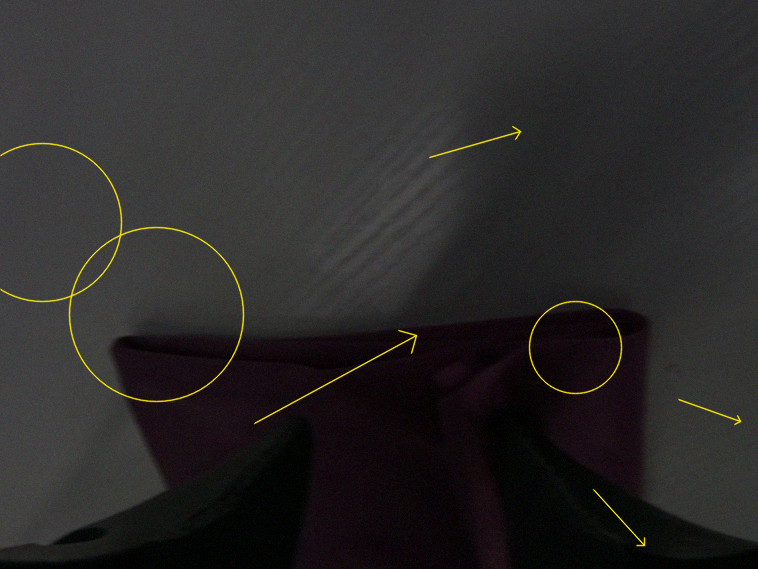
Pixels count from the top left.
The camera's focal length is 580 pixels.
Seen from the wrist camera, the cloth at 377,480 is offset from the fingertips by 1.1 cm to the left.
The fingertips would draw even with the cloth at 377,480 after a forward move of 1.4 cm.
